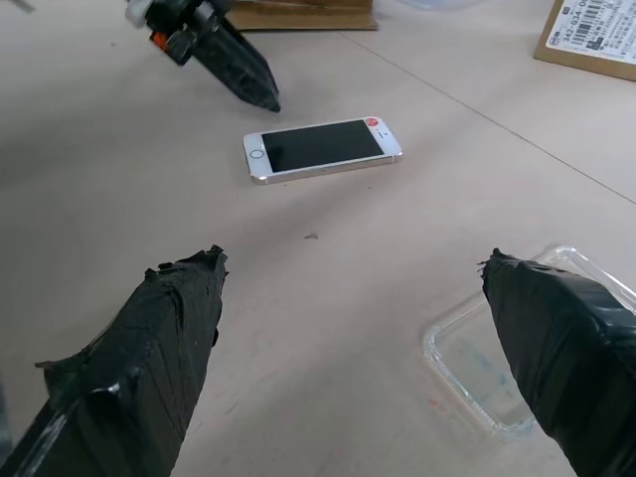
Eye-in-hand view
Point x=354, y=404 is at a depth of 7.0 inches.
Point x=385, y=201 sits 10.6 inches from the camera.
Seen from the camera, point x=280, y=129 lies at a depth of 12.5 inches.
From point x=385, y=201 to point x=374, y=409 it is 5.6 inches.
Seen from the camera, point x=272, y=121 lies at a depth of 12.8 inches.
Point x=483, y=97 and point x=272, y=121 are 8.2 inches apart.
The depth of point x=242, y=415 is 6.8 inches.
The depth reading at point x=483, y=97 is 14.8 inches.
